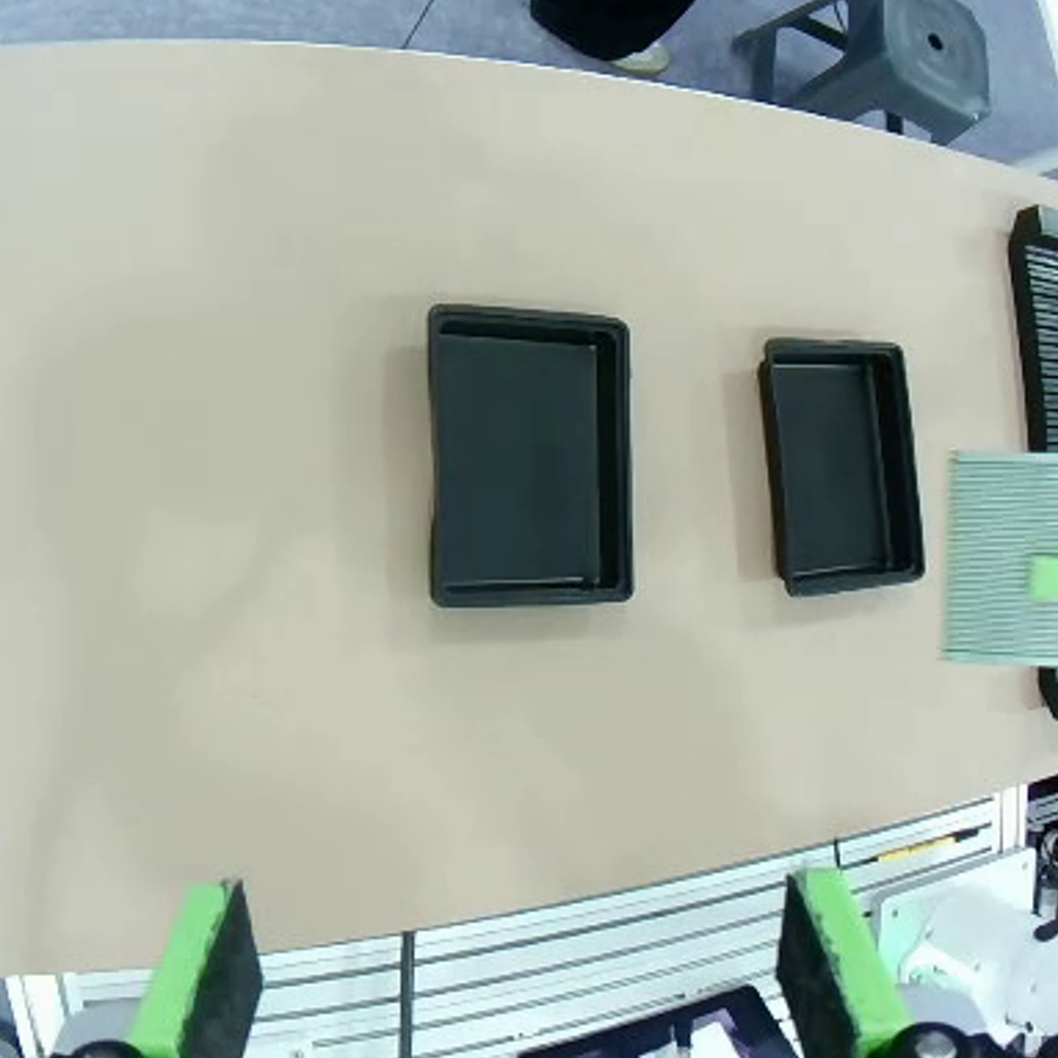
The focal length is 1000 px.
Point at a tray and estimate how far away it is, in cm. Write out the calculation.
Position in the image: (531, 523)
Edges: (436, 457), (629, 455)
Span in the image = sqrt((629 - 436)^2 + (457 - 455)^2) = 193 px
Actual span ≈ 12.9 cm
Distance from the camera = focal length * actual span / span in the image = 1000 * 12.9 / 193 = 66.8 cm
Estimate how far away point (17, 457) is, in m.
0.541
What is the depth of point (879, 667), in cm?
77.6
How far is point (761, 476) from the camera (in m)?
0.728
